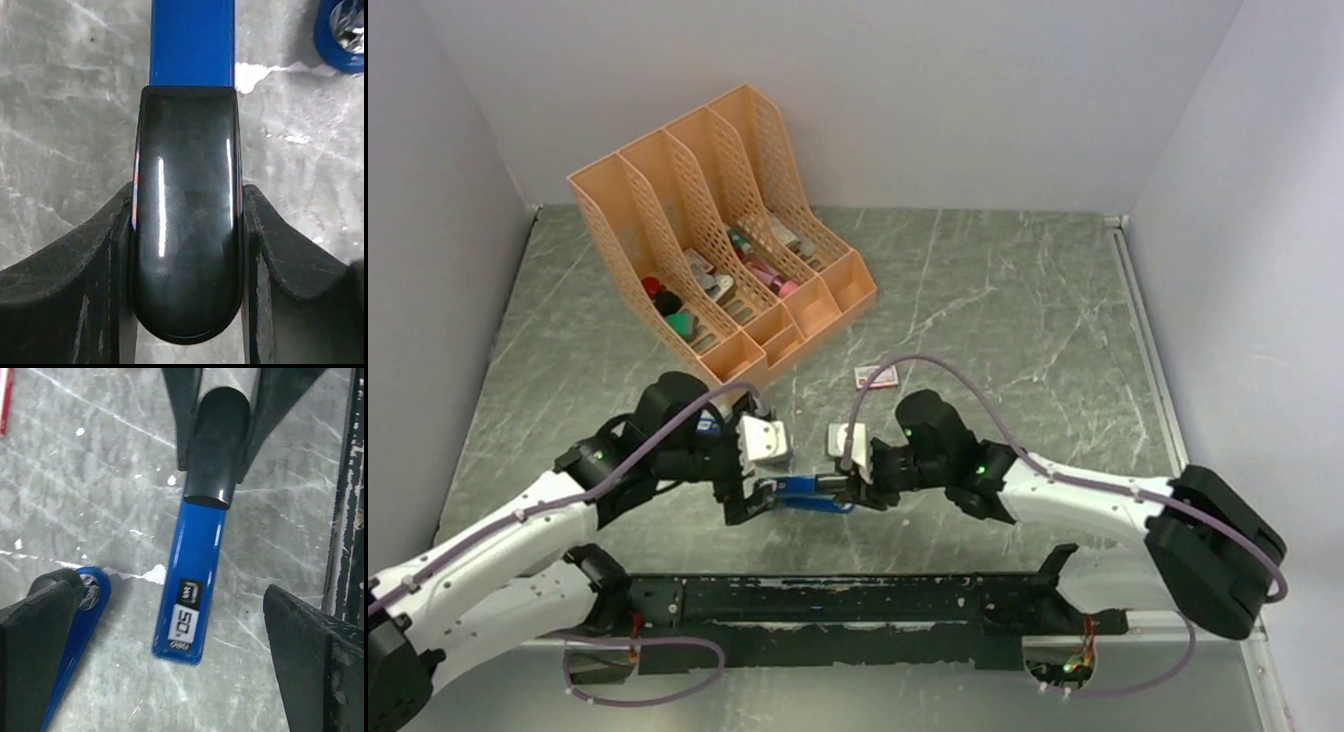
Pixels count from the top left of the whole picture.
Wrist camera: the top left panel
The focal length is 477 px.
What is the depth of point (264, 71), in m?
0.24
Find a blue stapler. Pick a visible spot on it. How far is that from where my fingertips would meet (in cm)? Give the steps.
Where the fingertips would meet: pixel (194, 195), depth ≈ 14.9 cm
Blue stapler: pixel (192, 8), depth ≈ 13.8 cm
Forward = object depth − fingertip depth = 13.8 − 14.9 = -1.1 cm
Right of the fingertips ≈ 0.0 cm
Down from the fingertips ≈ -5.6 cm
Straight-line distance = √(forward² + right² + down²) = √((-1.1)² + 0.0² + (-5.6)²) = 5.7 cm
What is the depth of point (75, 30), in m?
0.23
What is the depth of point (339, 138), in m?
0.23
